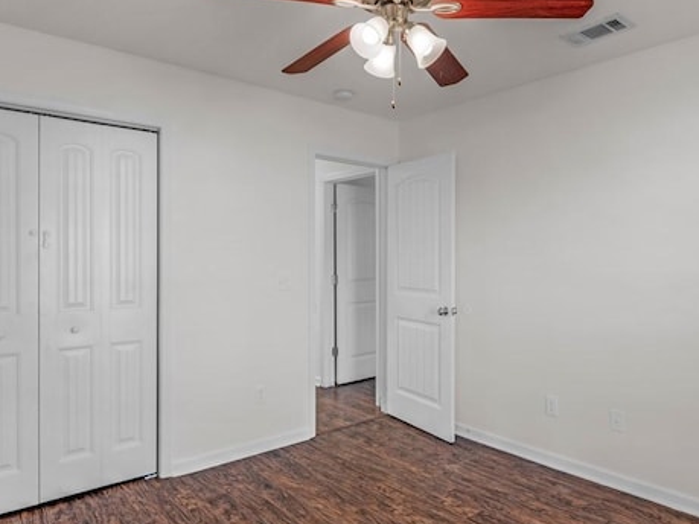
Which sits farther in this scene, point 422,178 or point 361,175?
point 361,175

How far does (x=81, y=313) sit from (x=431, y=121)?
2788mm

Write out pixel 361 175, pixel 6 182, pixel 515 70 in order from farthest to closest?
pixel 361 175, pixel 515 70, pixel 6 182

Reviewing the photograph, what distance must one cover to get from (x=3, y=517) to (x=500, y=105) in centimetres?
377

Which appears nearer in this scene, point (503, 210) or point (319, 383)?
point (503, 210)

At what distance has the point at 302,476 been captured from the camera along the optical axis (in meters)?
3.13

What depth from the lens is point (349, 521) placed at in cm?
258

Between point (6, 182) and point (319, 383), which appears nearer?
point (6, 182)

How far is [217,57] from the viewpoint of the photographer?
299 cm

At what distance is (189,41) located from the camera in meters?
2.78

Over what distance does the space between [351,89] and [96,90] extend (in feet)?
5.09

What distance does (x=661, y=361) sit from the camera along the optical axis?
108 inches

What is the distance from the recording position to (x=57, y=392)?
9.19 ft

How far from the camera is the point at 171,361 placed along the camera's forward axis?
10.2 ft

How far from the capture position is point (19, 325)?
8.83ft

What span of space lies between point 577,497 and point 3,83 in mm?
3710

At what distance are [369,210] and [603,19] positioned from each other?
3339 millimetres

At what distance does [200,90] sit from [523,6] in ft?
7.12

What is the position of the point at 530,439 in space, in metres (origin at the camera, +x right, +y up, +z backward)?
(1.20, -1.17, -3.36)

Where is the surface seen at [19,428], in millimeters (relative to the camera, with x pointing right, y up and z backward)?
(-1695, -857, -2691)

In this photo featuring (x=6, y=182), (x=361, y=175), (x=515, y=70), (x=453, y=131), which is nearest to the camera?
(x=6, y=182)

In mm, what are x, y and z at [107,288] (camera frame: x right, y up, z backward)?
(-1367, -151, -2951)

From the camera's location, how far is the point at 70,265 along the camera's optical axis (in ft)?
9.31
